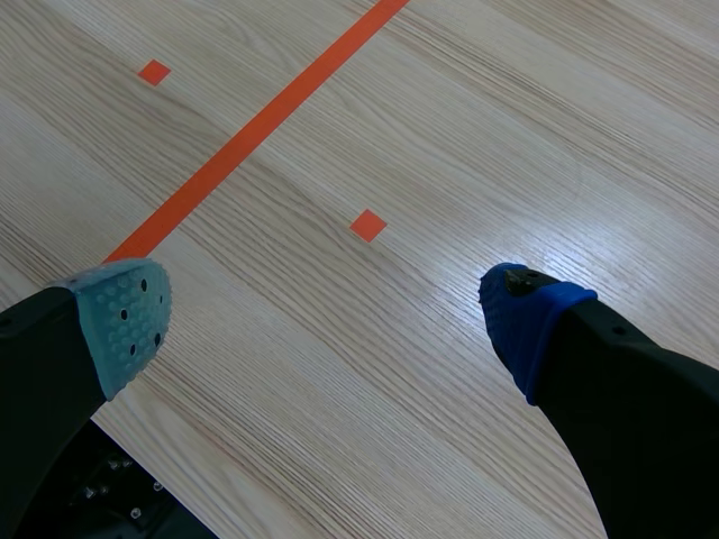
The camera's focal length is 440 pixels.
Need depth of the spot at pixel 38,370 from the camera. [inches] Roughly 3.0 in
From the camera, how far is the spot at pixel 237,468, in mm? Roughly 262 mm
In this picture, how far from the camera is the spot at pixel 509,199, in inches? Roughly 13.2 in
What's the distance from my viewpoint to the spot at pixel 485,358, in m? Roughly 0.293 m
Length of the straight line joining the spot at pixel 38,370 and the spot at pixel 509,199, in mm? Roughly 316 mm
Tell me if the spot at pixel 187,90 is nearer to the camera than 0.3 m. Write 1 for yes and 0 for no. 0
